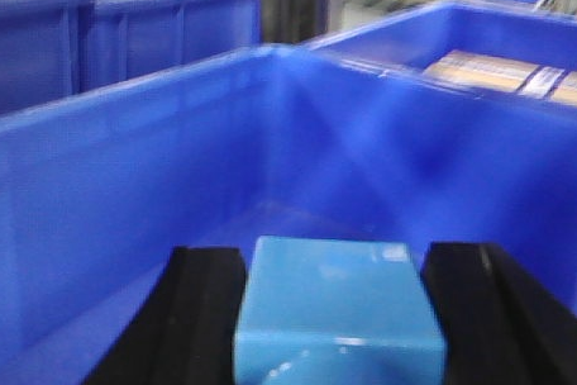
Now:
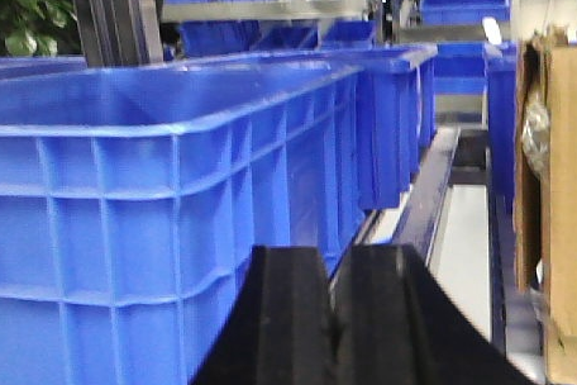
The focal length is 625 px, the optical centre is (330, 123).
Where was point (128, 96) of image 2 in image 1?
[304, 88]
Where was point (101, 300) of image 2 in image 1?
out of view
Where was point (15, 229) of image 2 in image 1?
out of view
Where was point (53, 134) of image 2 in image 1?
out of view
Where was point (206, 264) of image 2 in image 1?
out of view
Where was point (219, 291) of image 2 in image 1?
out of view
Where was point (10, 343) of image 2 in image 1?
out of view
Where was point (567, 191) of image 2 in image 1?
out of view
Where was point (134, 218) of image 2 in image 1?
out of view
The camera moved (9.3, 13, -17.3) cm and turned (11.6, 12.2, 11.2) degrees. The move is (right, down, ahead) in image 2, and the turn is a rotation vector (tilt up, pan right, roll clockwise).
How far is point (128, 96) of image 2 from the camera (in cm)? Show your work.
Same point in image 1: (304, 88)
Lens distortion: small
Corrected for the turn = (304, 88) rotated by (-11.6, -12.2, -11.2) degrees = (173, 235)
Parallax in y = 235 - 96 = 139 px
Pixels from centre = 235 - 123 = 112 px
Depth = (focal length · move down - pixels from centre · move ahead) / parallax = (625 · 13 - 112 · (-17.3)) / 139 = (8125 - (-1937.6)) / 139 = 10062.6 / 139 = 72.4 cm
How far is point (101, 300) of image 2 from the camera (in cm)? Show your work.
Same point in image 1: out of view, so can't triangulate
Estimated depth ≈ 28.4 cm
